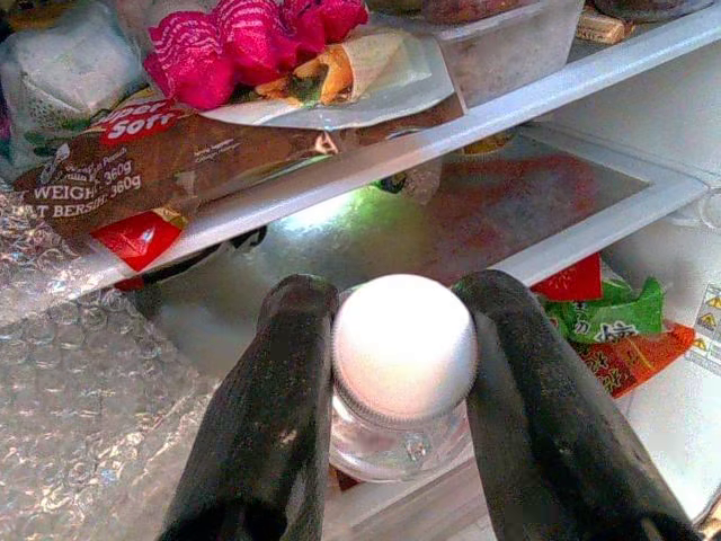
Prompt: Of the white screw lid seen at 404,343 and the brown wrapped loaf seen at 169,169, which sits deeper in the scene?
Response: the brown wrapped loaf

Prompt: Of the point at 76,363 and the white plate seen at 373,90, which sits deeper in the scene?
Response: the white plate seen at 373,90

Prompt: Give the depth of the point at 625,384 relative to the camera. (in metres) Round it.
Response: 0.51 m

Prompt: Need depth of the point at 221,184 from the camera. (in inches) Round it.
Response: 8 in

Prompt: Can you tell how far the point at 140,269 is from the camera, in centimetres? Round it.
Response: 20 cm

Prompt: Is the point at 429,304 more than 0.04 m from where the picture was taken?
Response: yep

